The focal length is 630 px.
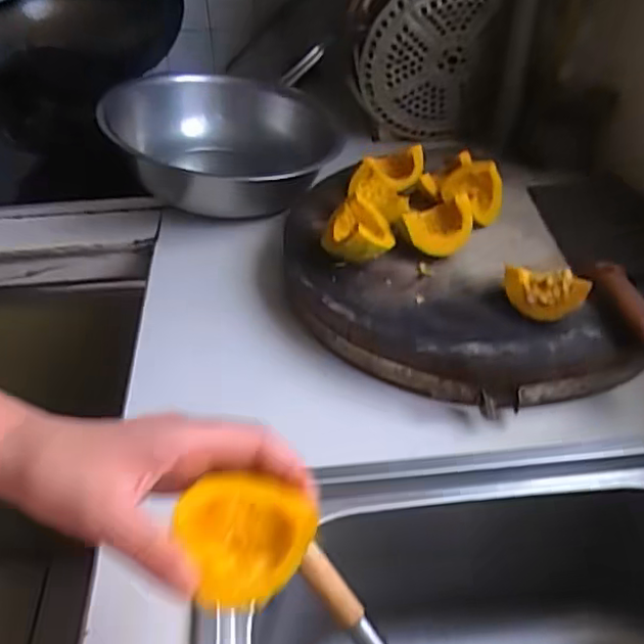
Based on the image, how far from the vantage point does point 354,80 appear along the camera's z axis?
33.36 inches

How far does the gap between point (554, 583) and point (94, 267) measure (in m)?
0.590

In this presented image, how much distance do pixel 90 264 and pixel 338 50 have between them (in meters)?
0.436

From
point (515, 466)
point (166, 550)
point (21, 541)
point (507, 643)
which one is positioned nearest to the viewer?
point (166, 550)

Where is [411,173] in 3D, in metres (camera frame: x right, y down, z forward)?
(0.100, -0.166, 0.702)

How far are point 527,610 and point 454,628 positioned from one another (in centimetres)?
6.4

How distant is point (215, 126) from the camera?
863mm

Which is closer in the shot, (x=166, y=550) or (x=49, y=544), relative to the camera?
(x=166, y=550)

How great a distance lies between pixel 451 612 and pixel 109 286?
21.83 inches

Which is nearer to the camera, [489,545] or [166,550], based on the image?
[166,550]

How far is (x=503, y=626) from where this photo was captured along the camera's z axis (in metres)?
0.542

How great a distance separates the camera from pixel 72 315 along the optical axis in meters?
0.794

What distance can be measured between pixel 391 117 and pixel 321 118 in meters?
0.109

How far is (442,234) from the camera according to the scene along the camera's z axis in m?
0.608

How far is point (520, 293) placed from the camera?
0.532 meters

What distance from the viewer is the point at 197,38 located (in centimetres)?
108.4

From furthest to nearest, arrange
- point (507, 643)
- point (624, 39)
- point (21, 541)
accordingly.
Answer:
point (21, 541) → point (624, 39) → point (507, 643)

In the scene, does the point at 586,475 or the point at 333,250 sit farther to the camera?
the point at 333,250

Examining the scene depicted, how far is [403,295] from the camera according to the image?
564 millimetres

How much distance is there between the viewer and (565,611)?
0.529 metres

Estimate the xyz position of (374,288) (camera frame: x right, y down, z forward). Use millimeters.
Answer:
(48, -30, 574)

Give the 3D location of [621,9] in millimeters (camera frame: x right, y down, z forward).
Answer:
(338, -353, 711)

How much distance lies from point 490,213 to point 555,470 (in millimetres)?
291
